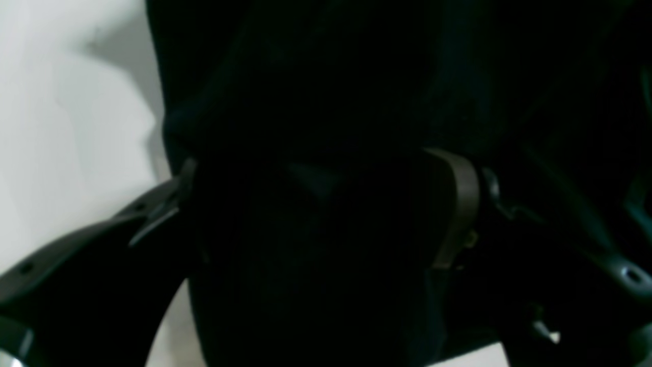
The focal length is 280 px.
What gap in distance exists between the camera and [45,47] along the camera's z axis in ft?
0.41

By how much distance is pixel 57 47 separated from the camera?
127 millimetres

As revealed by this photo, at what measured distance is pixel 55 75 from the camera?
127 millimetres

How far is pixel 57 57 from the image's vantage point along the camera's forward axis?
12.7 cm

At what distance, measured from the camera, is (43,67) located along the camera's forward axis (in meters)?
0.13
